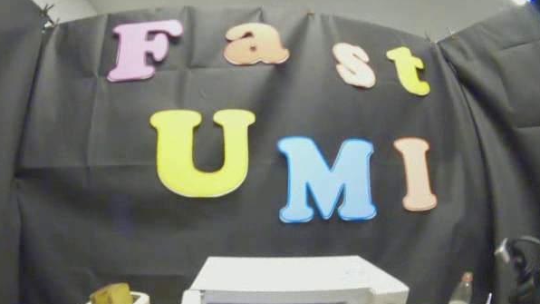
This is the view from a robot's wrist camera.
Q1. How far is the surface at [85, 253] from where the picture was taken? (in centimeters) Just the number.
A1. 74.1

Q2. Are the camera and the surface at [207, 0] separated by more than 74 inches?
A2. Yep

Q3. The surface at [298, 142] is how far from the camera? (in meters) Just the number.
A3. 1.036

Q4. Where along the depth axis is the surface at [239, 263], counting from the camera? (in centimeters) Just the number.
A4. 67.3

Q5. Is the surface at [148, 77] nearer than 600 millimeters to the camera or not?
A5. Nope

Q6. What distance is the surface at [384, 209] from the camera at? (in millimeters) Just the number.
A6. 1032

